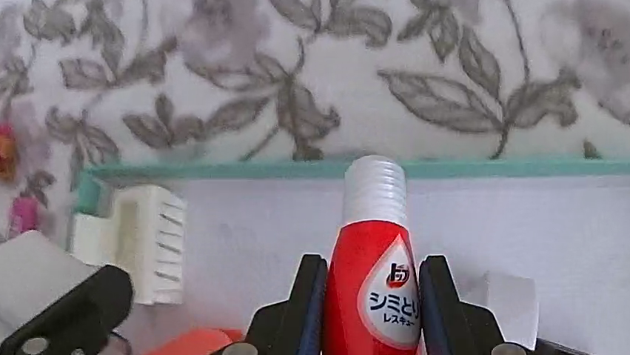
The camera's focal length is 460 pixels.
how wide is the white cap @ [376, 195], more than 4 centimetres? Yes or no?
no
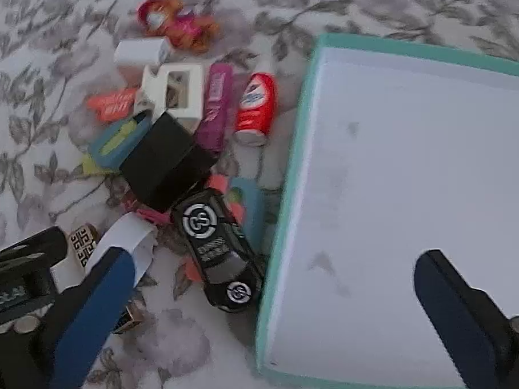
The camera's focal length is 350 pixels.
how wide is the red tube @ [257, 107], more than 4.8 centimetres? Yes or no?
no
